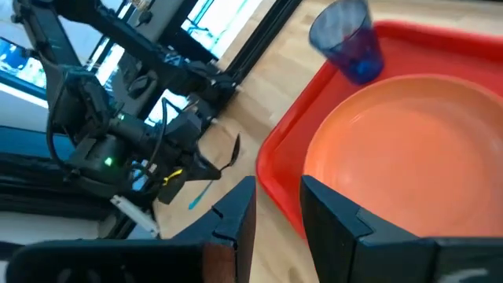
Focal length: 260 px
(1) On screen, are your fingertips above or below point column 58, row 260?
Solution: above
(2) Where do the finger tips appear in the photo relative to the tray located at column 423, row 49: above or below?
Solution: below
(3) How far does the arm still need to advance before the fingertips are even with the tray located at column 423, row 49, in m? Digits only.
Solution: 0.314
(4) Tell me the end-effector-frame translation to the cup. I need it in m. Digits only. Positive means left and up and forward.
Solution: -0.127, 0.082, 0.337
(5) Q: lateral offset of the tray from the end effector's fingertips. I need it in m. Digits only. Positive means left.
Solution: -0.243
